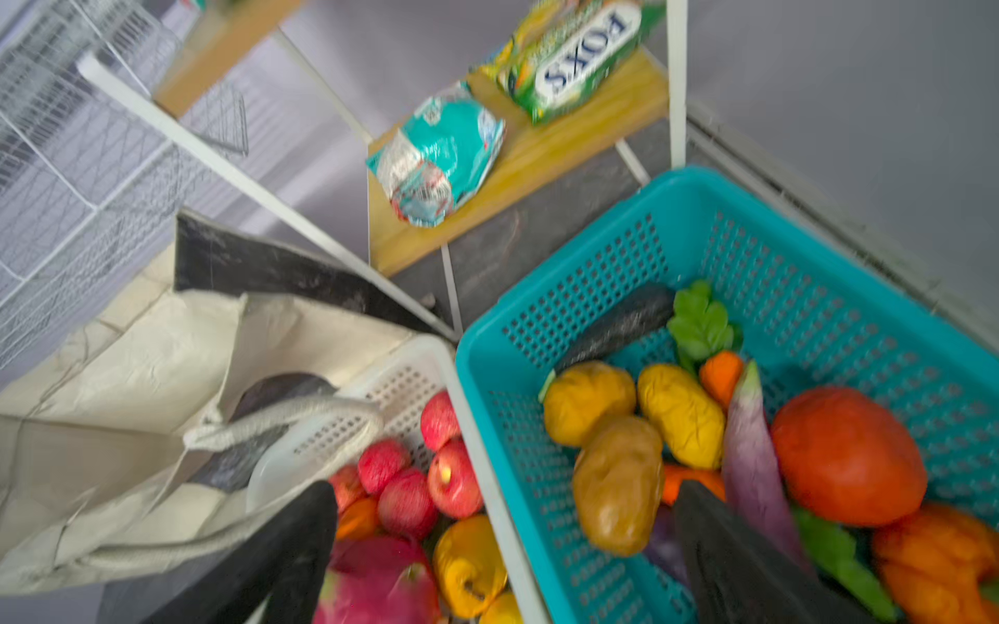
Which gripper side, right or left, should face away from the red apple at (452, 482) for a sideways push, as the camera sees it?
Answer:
right
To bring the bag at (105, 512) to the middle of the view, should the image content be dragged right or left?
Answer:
right
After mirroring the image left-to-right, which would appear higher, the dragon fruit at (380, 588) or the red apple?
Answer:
the red apple
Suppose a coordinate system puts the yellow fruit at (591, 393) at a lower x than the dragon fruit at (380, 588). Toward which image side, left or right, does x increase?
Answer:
left
